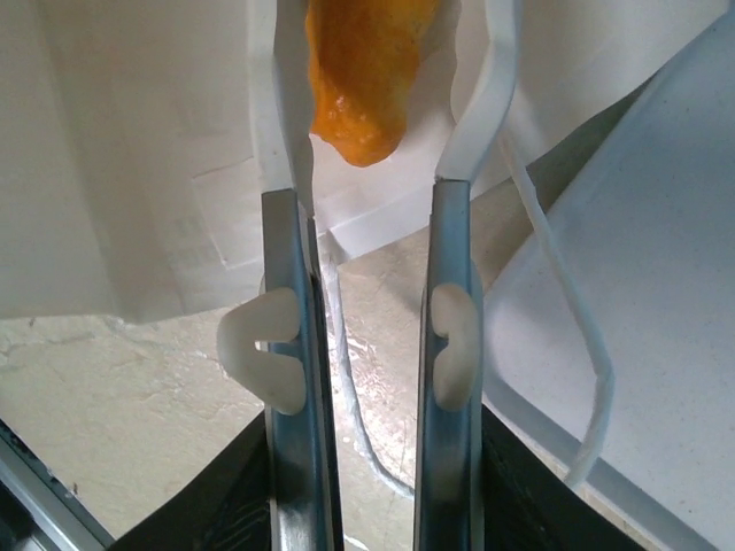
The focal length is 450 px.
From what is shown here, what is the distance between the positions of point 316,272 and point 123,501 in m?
0.215

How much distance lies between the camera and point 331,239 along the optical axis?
0.188 m

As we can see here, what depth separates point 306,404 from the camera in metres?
0.076

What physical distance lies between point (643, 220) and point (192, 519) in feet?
0.537

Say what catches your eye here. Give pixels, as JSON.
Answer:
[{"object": "loose white cord handle", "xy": [603, 385]}]

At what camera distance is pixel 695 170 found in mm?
152

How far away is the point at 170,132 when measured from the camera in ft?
0.664

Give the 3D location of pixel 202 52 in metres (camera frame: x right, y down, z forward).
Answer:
(-0.071, -0.096, 0.193)

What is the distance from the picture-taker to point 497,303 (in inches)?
6.72

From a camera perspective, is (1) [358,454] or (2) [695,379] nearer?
(2) [695,379]

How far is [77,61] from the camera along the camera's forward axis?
213mm

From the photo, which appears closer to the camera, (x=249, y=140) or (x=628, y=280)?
(x=628, y=280)

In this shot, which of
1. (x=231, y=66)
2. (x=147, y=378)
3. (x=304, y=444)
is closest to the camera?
(x=304, y=444)

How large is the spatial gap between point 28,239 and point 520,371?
0.246 meters

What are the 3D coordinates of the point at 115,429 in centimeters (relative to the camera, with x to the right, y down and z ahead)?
(-12.7, 7.9, 22.5)

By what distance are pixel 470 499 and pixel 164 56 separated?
213mm

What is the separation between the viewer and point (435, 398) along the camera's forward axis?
0.242 feet

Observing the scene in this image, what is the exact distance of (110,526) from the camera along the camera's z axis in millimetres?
230
